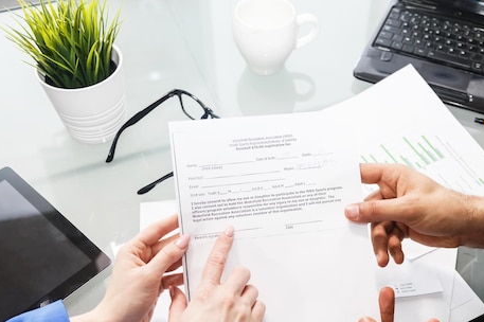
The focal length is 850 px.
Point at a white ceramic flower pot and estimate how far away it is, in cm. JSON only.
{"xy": [91, 105], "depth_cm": 105.6}
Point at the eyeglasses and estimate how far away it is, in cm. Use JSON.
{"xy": [183, 100], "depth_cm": 116.8}
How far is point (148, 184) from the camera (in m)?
1.078
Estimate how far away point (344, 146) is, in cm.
96.2
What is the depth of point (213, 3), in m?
1.295
